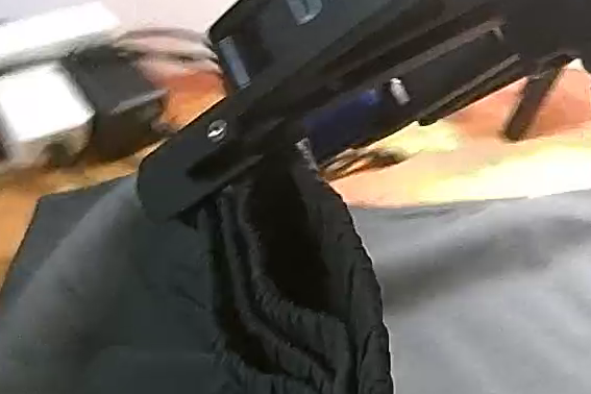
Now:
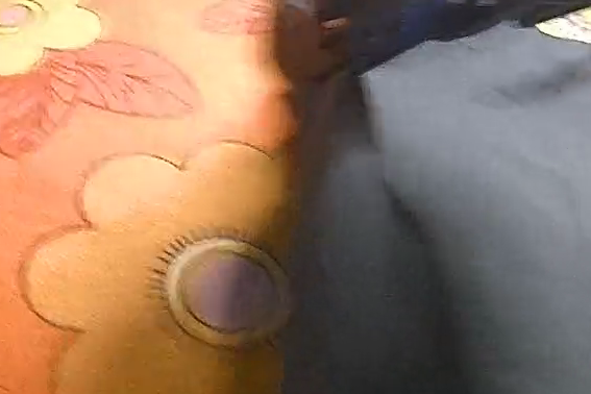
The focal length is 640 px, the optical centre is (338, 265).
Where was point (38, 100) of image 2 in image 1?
hidden
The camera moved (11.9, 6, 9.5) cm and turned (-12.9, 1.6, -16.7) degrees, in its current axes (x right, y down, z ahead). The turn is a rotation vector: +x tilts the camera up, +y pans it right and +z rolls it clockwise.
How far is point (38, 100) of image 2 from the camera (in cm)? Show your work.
Match in image 1: hidden, so can't triangulate
Estimated depth: about 18.3 cm
